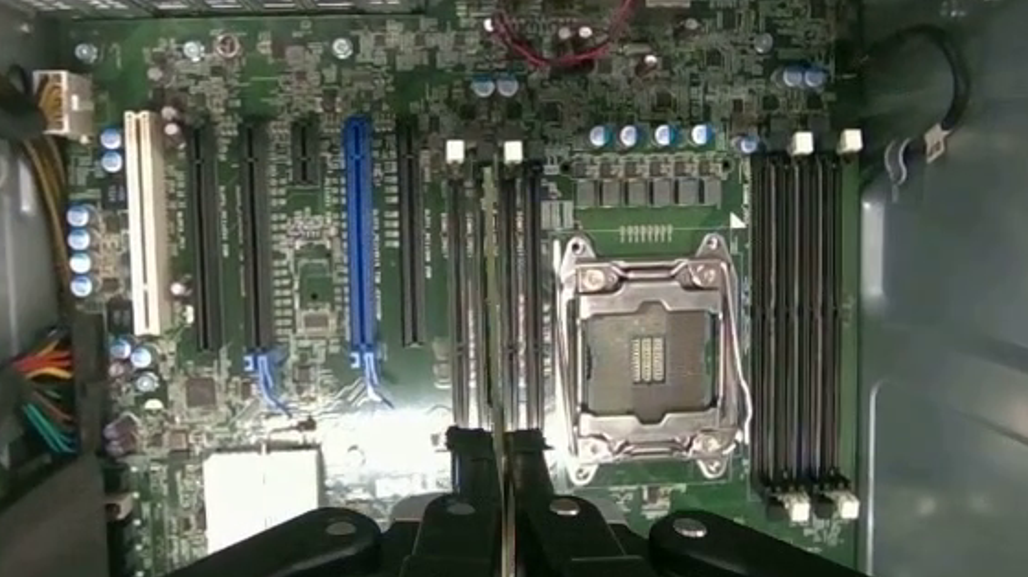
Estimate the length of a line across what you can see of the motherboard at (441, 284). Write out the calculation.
Real span ≈ 31.7 cm
Opposite edges: (74, 295), (855, 273)
Apparent span = √((855 − 74)² + (295 − 273)²) = 781 px
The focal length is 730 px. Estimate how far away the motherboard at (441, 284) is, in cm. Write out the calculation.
Depth = focal length × real span ÷ apparent span = 730 × 31.7 ÷ 781 = 29.6 cm
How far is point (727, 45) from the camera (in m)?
0.296
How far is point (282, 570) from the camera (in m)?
0.087
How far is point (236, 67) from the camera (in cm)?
28.7
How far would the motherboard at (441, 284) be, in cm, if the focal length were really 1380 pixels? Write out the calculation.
Depth = focal length × real span ÷ apparent span = 1380 × 31.7 ÷ 781 = 56.0 cm
